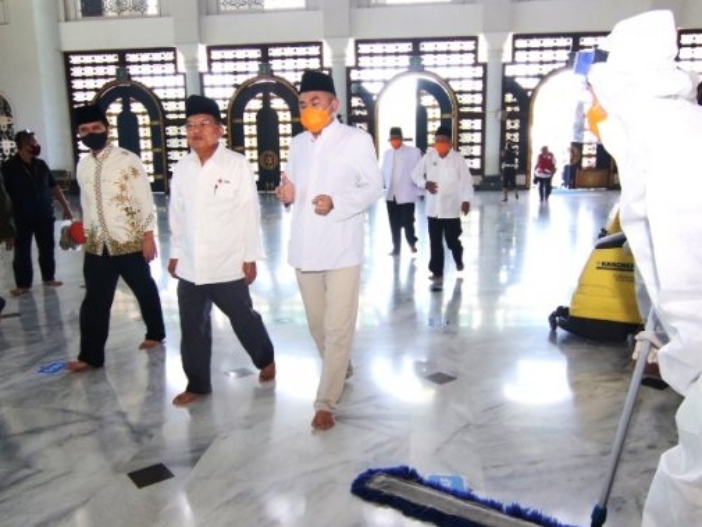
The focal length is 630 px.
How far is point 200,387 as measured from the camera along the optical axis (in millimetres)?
3358

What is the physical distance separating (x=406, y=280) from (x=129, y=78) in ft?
43.7

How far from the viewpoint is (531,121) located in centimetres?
1572

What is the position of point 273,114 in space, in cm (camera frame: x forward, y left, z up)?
(1637, 199, 383)

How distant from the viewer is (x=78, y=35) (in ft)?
54.0

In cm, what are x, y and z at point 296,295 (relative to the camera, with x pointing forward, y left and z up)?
(558, 48, -28)

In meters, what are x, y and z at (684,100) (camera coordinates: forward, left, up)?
(1.45, -0.78, 0.38)

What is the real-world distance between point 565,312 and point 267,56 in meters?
13.7

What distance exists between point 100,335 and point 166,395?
69 cm

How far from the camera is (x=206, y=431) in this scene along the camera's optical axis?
2.95 m

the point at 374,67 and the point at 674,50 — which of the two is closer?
the point at 674,50

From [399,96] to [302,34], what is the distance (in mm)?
2959

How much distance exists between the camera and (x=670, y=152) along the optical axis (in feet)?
4.27

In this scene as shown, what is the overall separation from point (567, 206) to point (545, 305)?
8.03m

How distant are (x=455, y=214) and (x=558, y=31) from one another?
1104cm

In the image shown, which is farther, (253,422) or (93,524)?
(253,422)

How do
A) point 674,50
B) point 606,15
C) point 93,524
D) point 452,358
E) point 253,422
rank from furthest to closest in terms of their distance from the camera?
point 606,15
point 452,358
point 253,422
point 93,524
point 674,50

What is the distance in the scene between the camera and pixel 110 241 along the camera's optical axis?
12.3 feet

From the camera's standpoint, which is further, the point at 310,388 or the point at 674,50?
the point at 310,388

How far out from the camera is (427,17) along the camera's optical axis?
1516cm

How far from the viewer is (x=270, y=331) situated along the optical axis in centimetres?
452

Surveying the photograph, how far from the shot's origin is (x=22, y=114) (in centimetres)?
1693

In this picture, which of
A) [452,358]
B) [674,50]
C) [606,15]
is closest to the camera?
[674,50]
